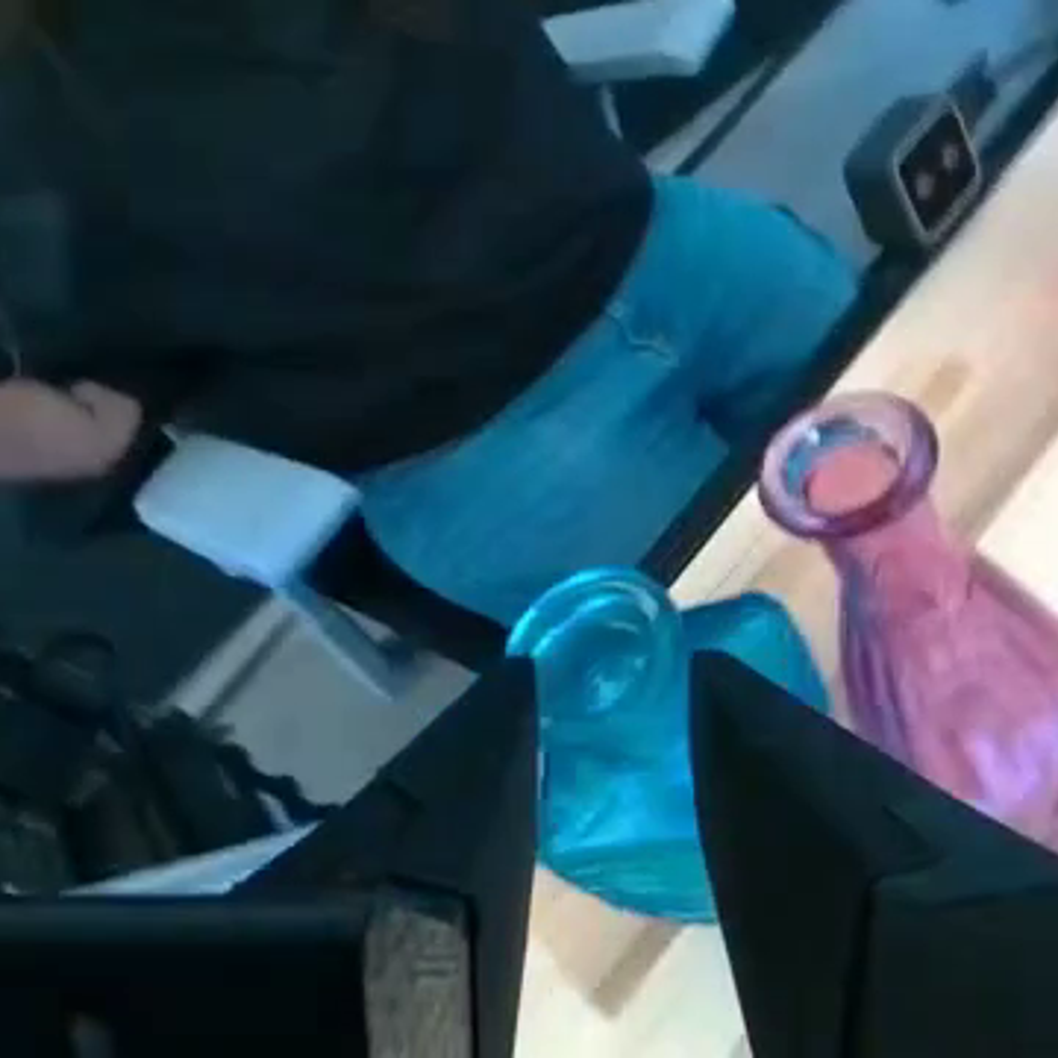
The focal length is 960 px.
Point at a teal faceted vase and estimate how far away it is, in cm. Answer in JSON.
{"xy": [639, 750], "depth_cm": 22.3}
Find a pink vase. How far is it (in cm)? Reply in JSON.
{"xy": [965, 648], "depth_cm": 22.4}
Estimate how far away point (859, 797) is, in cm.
7.0
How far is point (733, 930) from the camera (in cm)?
8.8
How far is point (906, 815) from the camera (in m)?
0.067
